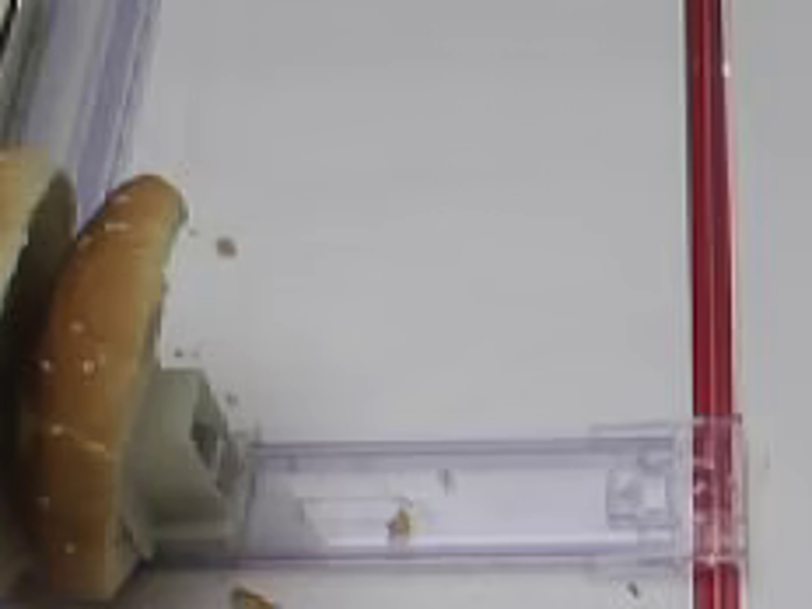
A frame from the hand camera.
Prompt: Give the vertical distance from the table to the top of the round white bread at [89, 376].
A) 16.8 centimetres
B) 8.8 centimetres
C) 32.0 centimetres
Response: B

